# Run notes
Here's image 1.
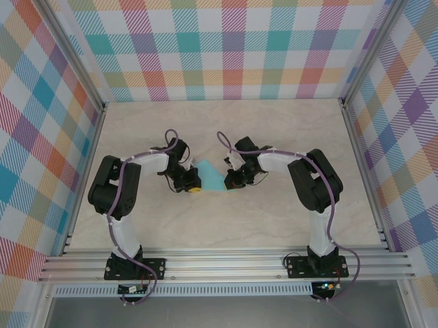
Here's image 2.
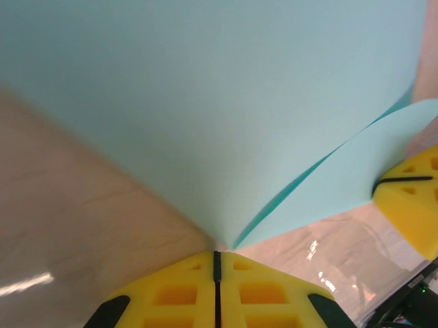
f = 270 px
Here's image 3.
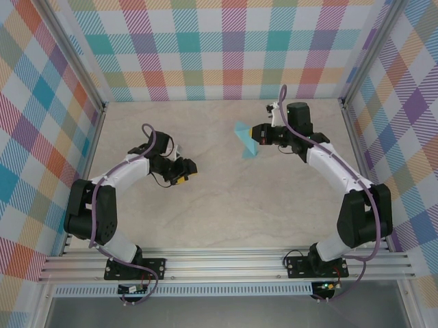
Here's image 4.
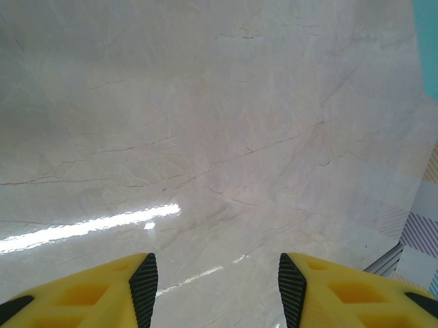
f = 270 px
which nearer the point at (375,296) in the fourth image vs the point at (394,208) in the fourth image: point at (375,296) in the fourth image
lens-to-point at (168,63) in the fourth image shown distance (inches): 6
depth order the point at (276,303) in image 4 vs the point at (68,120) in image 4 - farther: point at (276,303) in image 4
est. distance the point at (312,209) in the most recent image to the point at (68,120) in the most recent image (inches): 10
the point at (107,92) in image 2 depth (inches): 2
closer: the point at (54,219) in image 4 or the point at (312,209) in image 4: point at (54,219) in image 4
